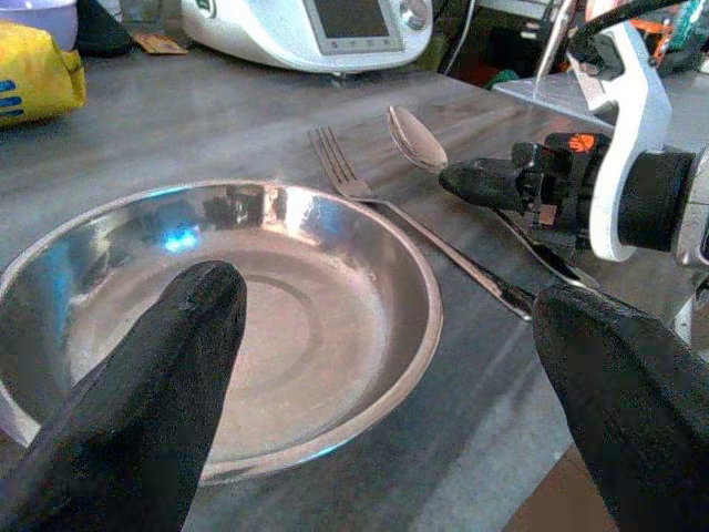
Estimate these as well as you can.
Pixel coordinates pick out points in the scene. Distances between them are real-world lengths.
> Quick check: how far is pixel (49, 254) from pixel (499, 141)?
That's roughly 0.369 m.
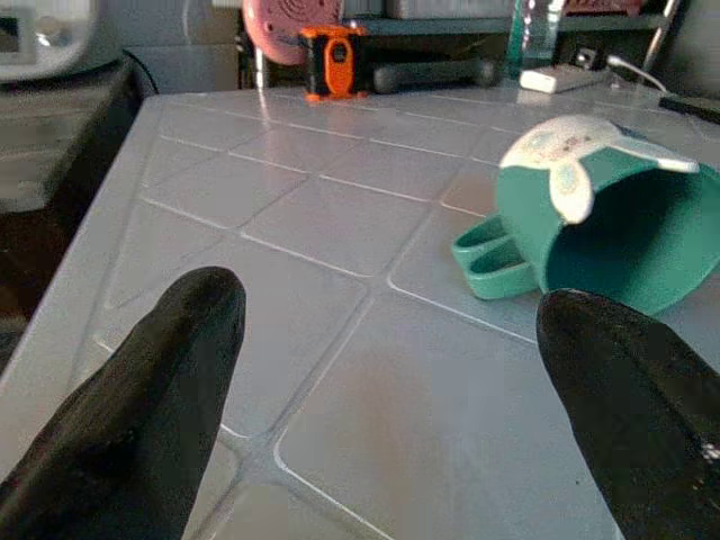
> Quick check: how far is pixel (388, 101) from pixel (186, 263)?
That's roughly 0.408 m.
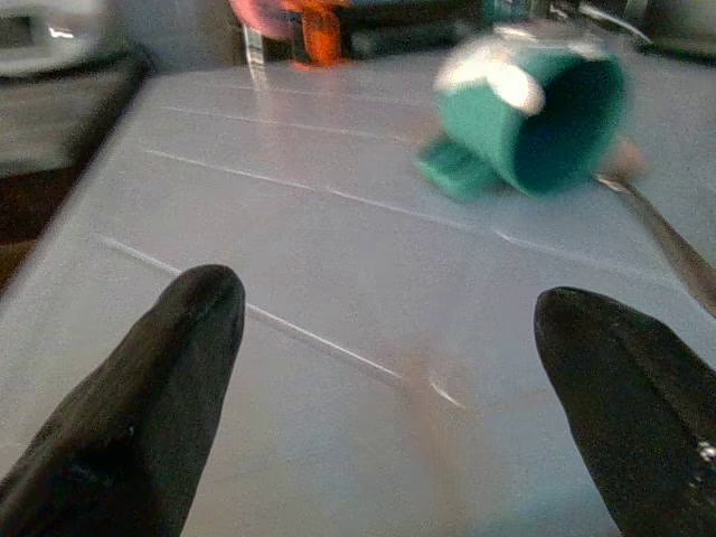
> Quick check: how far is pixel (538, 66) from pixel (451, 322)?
That's roughly 0.145 m.
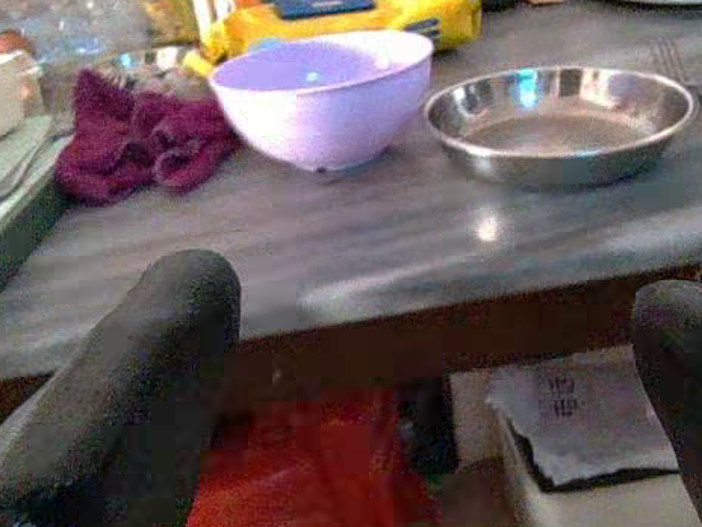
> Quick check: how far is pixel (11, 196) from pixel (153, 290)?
That's roughly 0.339 m.
